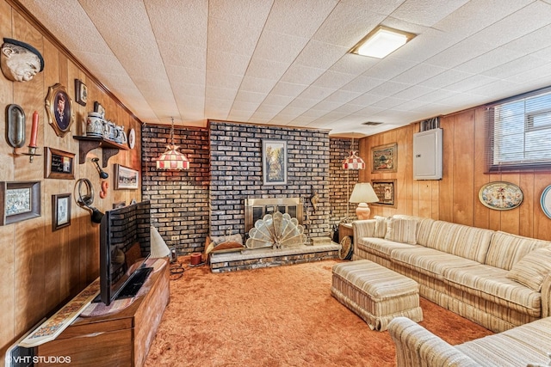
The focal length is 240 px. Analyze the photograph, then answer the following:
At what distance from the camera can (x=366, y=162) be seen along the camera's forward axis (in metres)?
5.07

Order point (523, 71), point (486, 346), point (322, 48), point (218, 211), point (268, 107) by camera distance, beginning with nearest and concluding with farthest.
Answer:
point (486, 346) < point (322, 48) < point (523, 71) < point (268, 107) < point (218, 211)

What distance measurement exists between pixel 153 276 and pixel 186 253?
2200mm

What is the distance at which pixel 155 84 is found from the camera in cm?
234

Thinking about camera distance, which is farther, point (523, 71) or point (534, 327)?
point (523, 71)

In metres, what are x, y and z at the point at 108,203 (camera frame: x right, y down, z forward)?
(-1.76, 0.21, 2.47)

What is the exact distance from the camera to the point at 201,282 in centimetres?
308

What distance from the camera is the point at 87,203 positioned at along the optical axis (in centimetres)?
199

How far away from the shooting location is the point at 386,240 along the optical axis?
355 centimetres

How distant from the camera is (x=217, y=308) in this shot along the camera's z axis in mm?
2447

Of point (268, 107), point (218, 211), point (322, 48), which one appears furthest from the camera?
point (218, 211)

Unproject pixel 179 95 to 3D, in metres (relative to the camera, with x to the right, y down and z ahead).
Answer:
(-1.08, -0.99, 2.66)

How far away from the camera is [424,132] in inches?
144

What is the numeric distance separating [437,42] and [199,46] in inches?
65.2

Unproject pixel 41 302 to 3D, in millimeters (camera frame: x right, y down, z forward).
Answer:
(-1420, 727, 1432)

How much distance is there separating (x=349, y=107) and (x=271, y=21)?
1919 millimetres

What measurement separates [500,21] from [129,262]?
3.01m

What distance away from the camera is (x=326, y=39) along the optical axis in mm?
1599

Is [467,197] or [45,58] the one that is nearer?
[45,58]

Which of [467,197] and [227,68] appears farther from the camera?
[467,197]

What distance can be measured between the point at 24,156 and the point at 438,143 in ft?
14.4

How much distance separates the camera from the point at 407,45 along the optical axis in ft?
5.45

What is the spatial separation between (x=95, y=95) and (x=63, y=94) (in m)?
0.60
